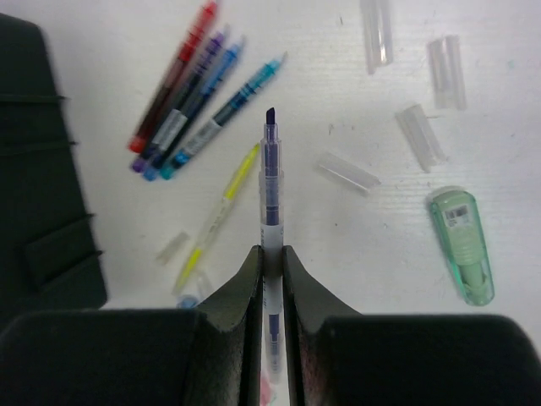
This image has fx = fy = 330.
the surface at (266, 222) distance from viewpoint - 13 cm.
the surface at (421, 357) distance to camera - 3 cm.
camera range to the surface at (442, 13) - 19 cm.
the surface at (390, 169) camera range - 22 cm.
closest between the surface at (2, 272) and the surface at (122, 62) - The surface at (2, 272).
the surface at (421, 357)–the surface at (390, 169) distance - 21 cm.
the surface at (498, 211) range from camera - 22 cm.
